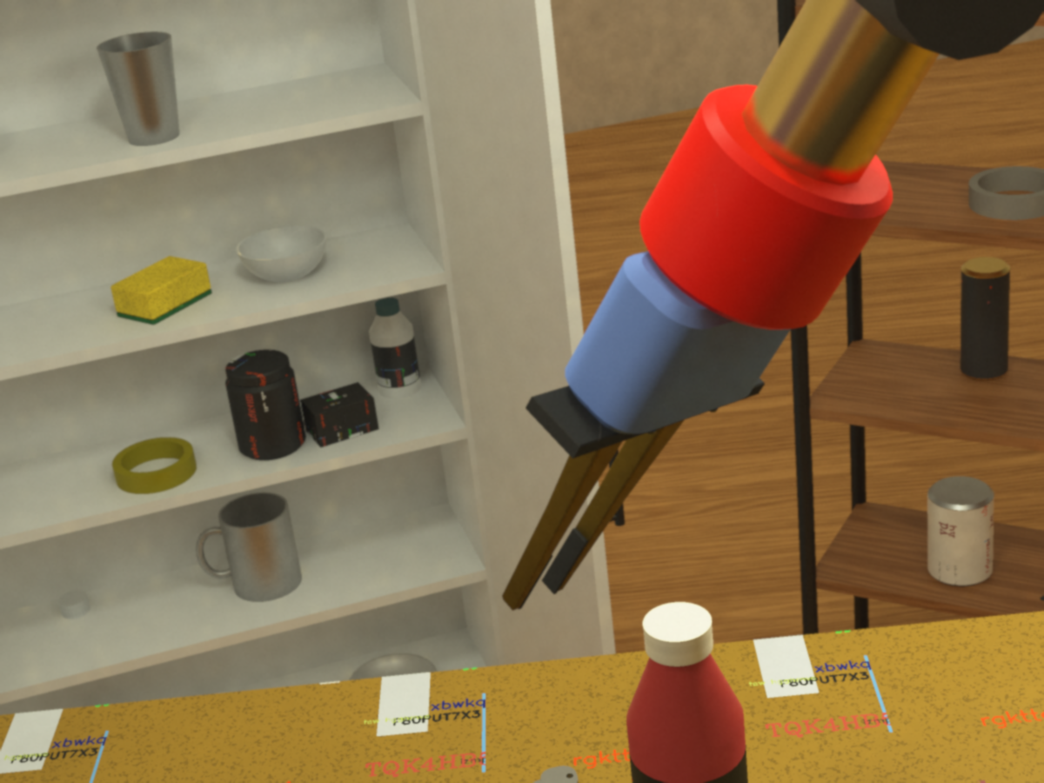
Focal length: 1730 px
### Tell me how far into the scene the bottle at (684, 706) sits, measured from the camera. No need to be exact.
754 mm

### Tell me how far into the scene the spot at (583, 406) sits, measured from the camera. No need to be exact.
555 mm

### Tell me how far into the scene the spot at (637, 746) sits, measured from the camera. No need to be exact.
770 mm

